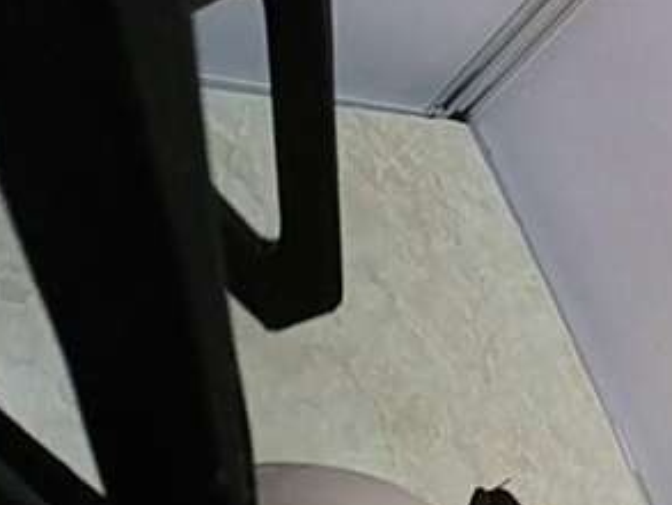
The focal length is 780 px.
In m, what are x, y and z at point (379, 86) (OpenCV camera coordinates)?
(0.043, -0.162, 0.756)

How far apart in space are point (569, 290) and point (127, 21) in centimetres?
71.2

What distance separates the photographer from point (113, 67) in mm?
38

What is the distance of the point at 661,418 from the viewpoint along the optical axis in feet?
2.062

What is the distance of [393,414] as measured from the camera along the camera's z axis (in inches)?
20.38

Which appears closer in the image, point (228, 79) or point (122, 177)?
point (122, 177)

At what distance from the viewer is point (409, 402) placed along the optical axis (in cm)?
53.1

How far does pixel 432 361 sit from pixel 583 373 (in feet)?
0.566

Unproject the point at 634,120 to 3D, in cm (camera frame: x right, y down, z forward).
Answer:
(26.5, -10.9, 65.3)

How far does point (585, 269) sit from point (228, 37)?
37.8cm

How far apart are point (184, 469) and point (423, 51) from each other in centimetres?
71.5

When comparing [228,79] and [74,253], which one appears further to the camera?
[228,79]

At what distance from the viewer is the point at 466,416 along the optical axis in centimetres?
55.5

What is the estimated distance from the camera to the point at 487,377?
0.588 meters

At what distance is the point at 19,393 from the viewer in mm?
384

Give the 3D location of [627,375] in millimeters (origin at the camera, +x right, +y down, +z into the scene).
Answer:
(256, 113, 658)

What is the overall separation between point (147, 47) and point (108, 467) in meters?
0.029

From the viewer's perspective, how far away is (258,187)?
22.19 inches

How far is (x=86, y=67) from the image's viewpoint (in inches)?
1.46
